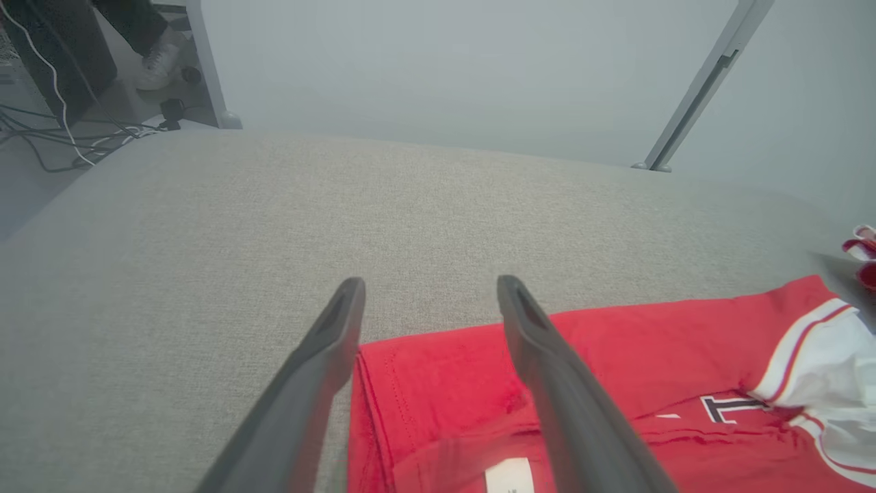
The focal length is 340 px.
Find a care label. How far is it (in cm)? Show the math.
Position in the image: (510, 475)
Endpoints: (484, 475), (532, 475)
Span in pixels = 532 − 484 = 48 px
True span ≈ 2.6 cm
Distance from the camera = focal length × true span / span in pixels = 340 × 2.6 / 48 = 18.4 cm
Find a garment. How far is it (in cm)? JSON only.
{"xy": [615, 356], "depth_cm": 23.6}
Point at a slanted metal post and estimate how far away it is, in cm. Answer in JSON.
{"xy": [705, 83], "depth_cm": 68.3}
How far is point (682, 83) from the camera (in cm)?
68.7
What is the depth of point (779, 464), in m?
0.198
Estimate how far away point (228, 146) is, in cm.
38.2
